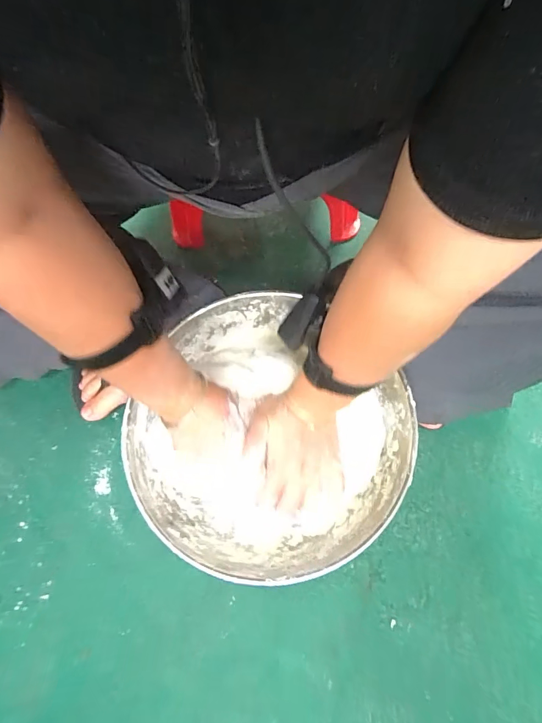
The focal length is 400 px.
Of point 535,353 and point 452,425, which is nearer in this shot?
point 535,353

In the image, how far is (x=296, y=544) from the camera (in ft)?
1.476

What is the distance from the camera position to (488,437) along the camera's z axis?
0.493 metres

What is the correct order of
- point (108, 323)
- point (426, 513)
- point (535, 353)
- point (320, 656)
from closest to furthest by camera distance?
point (108, 323) < point (535, 353) < point (320, 656) < point (426, 513)

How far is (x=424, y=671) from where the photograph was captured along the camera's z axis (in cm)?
41.1

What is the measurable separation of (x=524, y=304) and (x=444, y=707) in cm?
39.8

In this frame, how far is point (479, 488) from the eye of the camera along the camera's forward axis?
1.552ft

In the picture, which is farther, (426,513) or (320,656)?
(426,513)

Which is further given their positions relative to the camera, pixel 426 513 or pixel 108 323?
pixel 426 513

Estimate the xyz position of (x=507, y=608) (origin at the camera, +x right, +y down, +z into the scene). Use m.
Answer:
(0.248, 0.259, 0.421)

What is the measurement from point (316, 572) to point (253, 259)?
0.426m

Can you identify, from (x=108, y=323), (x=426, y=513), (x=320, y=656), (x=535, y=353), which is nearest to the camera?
(x=108, y=323)

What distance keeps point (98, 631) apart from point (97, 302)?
0.374 meters

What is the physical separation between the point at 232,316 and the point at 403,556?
34.3 cm

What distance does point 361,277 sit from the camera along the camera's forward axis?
0.274m

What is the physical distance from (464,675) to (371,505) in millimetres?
187

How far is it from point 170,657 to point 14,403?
366 millimetres

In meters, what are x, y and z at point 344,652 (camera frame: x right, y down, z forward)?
(0.077, 0.303, 0.418)

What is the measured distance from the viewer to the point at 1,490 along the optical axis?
1.605 feet

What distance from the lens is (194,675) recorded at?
1.343ft

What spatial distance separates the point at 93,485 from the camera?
493 mm

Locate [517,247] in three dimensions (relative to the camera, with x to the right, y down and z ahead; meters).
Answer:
(0.113, -0.052, 0.184)

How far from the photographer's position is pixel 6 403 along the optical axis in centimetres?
53.3
